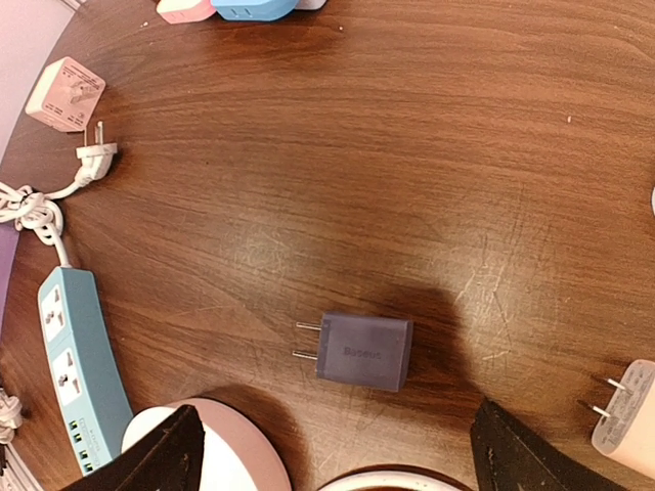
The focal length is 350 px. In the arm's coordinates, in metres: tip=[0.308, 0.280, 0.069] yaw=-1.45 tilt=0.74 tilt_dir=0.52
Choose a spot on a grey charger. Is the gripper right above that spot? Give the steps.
Grey charger: at (364, 350)
Going straight down, the gripper lands at: (381, 395)
Error right in the image ≈ 0.000 m
Error up in the image ≈ 0.023 m
Image right, in the arm's axes = (cos(yaw), sin(yaw)) = (cos(-1.45), sin(-1.45)) = (0.121, -0.993)
Image up, in the arm's axes = (-sin(yaw), cos(yaw)) = (0.993, 0.121)
Move = error right · image right + error up · image up = 0.000 · (0.121, -0.993) + 0.023 · (0.993, 0.121) = (0.023, 0.003) m
Target = tip + move = (0.308, 0.280) + (0.023, 0.003) = (0.331, 0.283) m
Length of the move = √(0.023² + 0.003²) = 0.023 m
Lined up (within 0.02 m)? 0.023 ≥ 0.02, so no
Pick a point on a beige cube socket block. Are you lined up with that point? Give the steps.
Beige cube socket block: at (64, 97)
Going straight down, the gripper lands at: (381, 395)
Error right in the image ≈ -0.277 m
Error up in the image ≈ 0.234 m
Image right, in the arm's axes = (cos(yaw), sin(yaw)) = (cos(-1.45), sin(-1.45)) = (0.121, -0.993)
Image up, in the arm's axes = (-sin(yaw), cos(yaw)) = (0.993, 0.121)
Move = error right · image right + error up · image up = -0.277 · (0.121, -0.993) + 0.234 · (0.993, 0.121) = (0.199, 0.303) m
Target = tip + move = (0.308, 0.280) + (0.199, 0.303) = (0.507, 0.583) m
Length of the move = √(0.199² + 0.303²) = 0.363 m
Lined up (within 0.02 m)? 0.363 ≥ 0.02, so no
